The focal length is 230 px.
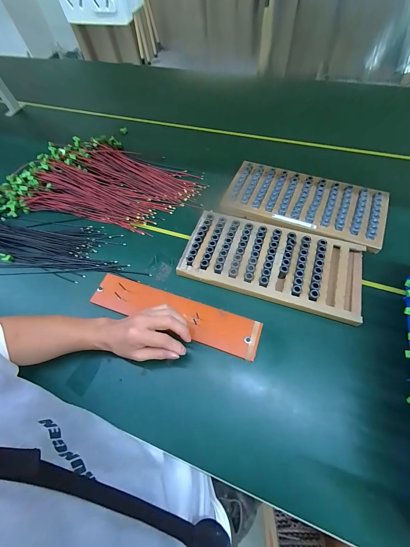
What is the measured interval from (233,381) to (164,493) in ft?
0.654

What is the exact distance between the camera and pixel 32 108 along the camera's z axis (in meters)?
0.938

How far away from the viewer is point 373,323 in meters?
0.424

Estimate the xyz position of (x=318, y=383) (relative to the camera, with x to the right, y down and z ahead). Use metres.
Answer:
(0.202, 0.195, 0.411)

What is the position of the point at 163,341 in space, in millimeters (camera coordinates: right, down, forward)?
(-65, 107, 364)

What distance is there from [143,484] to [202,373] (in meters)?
0.199

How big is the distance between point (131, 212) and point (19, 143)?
774mm

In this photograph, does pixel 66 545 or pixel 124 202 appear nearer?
pixel 66 545

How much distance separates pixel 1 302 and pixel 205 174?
2.055ft

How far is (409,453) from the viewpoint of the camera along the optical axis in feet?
1.094

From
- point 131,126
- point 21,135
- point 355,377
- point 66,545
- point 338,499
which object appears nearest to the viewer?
point 66,545

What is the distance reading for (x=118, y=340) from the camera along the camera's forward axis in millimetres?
377

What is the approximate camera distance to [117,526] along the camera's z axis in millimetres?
207

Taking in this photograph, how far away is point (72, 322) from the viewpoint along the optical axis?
16.51 inches

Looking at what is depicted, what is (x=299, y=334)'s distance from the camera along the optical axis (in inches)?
17.50

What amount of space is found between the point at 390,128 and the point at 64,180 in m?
1.033

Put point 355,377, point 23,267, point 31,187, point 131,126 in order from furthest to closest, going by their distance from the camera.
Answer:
point 131,126
point 31,187
point 23,267
point 355,377

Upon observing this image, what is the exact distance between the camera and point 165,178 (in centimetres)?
65.1

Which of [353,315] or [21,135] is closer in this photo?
[353,315]

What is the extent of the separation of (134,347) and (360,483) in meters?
0.381

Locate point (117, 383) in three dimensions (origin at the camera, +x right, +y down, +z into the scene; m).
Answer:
(-0.165, 0.208, 0.435)

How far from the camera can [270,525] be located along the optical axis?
0.778 m

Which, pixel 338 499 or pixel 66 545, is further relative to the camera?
pixel 338 499
